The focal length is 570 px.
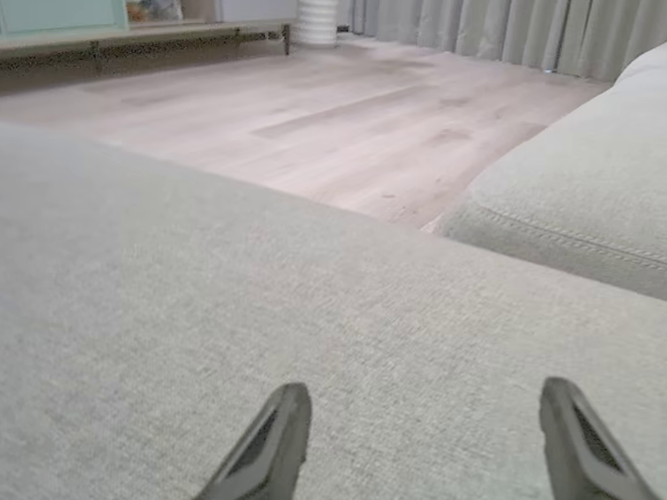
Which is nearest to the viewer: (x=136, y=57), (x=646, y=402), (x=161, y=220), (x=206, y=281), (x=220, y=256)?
(x=646, y=402)

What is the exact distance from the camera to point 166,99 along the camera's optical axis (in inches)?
83.81

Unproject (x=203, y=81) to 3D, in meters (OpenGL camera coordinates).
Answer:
(-0.490, 0.636, -2.431)

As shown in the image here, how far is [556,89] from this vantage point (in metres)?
2.873

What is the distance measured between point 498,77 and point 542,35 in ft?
1.998

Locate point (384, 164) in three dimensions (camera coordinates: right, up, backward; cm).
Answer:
(14.6, 23.8, -166.4)

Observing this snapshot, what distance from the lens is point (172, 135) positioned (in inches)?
69.92

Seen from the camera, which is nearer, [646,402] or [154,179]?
[646,402]

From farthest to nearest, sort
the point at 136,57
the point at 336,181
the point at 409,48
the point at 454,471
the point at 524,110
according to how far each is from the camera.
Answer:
1. the point at 409,48
2. the point at 136,57
3. the point at 524,110
4. the point at 336,181
5. the point at 454,471

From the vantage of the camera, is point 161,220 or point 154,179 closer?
point 161,220

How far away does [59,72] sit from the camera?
7.881ft

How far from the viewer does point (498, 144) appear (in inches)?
75.29

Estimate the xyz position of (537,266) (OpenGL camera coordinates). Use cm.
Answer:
(11.1, -0.8, -30.3)

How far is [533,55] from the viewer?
11.283 ft

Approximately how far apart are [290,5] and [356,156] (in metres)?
1.554

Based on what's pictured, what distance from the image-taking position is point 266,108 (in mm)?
2116

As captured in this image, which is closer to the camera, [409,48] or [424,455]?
[424,455]

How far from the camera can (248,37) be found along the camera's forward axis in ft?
11.231

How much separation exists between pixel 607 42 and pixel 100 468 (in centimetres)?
364.6

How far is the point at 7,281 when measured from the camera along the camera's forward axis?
0.780 feet

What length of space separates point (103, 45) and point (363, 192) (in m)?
1.750

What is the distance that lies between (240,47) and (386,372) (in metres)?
3.183

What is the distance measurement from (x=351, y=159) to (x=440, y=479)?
5.171ft
